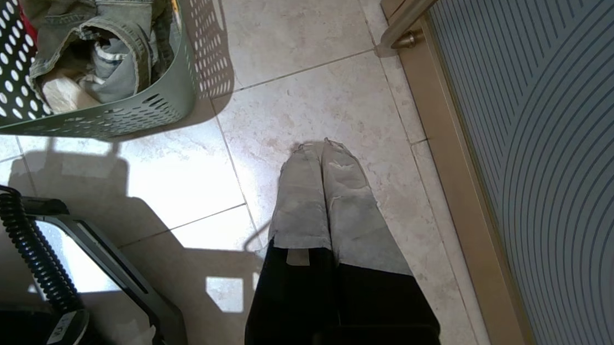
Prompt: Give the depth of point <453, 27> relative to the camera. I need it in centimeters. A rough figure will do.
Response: Approximately 55 centimeters

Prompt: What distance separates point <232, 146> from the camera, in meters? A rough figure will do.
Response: Approximately 0.64 meters

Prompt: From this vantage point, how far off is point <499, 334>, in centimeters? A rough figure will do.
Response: Approximately 69 centimeters

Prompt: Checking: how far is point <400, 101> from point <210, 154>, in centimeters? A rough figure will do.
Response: Approximately 37 centimeters

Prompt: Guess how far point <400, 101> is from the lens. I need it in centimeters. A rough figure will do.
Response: Approximately 70 centimeters

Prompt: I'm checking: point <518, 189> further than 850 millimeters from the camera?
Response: No

